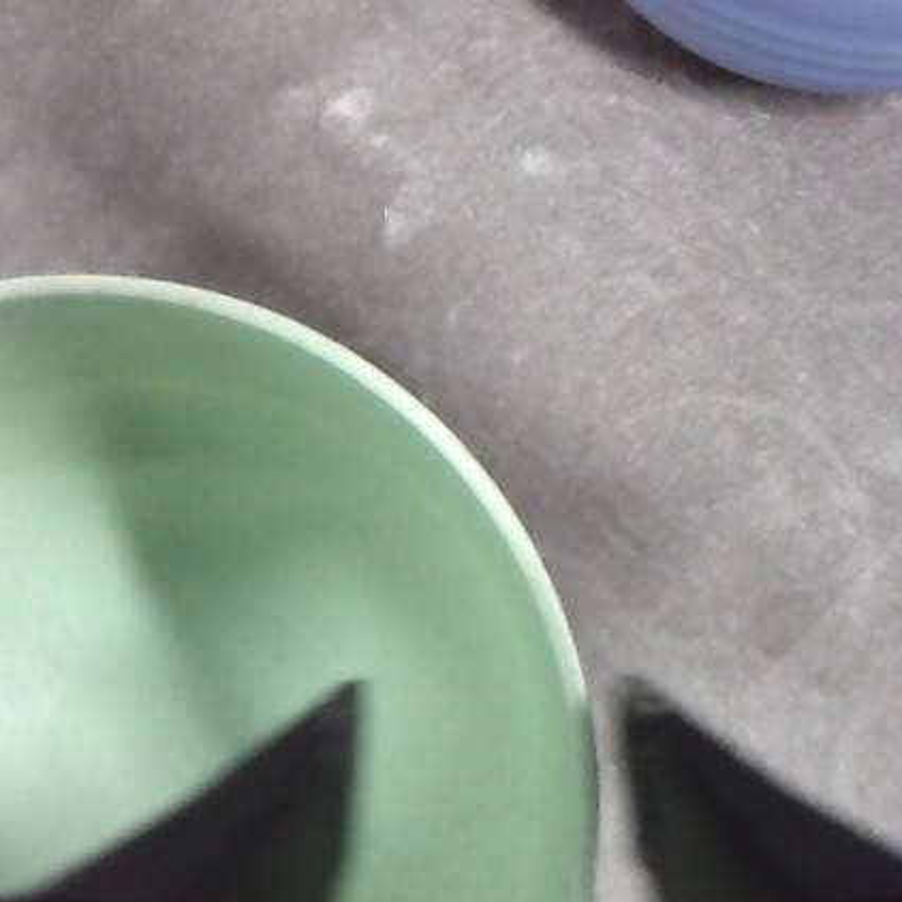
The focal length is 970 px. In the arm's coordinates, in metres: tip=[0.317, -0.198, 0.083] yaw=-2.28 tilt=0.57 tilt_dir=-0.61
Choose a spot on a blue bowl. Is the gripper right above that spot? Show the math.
Blue bowl: at (802, 43)
Spot straight below the gripper: (500, 712)
Error right in the image ≈ 0.058 m
Error up in the image ≈ 0.125 m
Image right, in the arm's axes = (cos(yaw), sin(yaw)) = (cos(-2.28), sin(-2.28)) = (-0.651, -0.759)
Image up, in the arm's axes = (-sin(yaw), cos(yaw)) = (0.759, -0.651)
Move = error right × image right + error up × image up = 0.058 × (-0.651, -0.759) + 0.125 × (0.759, -0.651) = (0.057, -0.125) m
New position = tip + move = (0.317, -0.198) + (0.057, -0.125) = (0.374, -0.323) m
Distance to move = √(0.057² + (-0.125)²) = 0.137 m
Lined up (within 0.02 m)? 0.137 ≥ 0.02, so no
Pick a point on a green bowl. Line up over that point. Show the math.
Green bowl: at (118, 514)
Spot straight below the gripper: (500, 712)
Error right in the image ≈ -0.078 m
Error up in the image ≈ 0.041 m
Image right, in the arm's axes = (cos(yaw), sin(yaw)) = (cos(-2.28), sin(-2.28)) = (-0.651, -0.759)
Image up, in the arm's axes = (-sin(yaw), cos(yaw)) = (0.759, -0.651)
Move = error right × image right + error up × image up = -0.078 × (-0.651, -0.759) + 0.041 × (0.759, -0.651) = (0.082, 0.033) m
New position = tip + move = (0.317, -0.198) + (0.082, 0.033) = (0.399, -0.165) m
Distance to move = √(0.082² + 0.033²) = 0.088 m
Lined up before moving (within 0.02 m)? 0.088 ≥ 0.02, so no
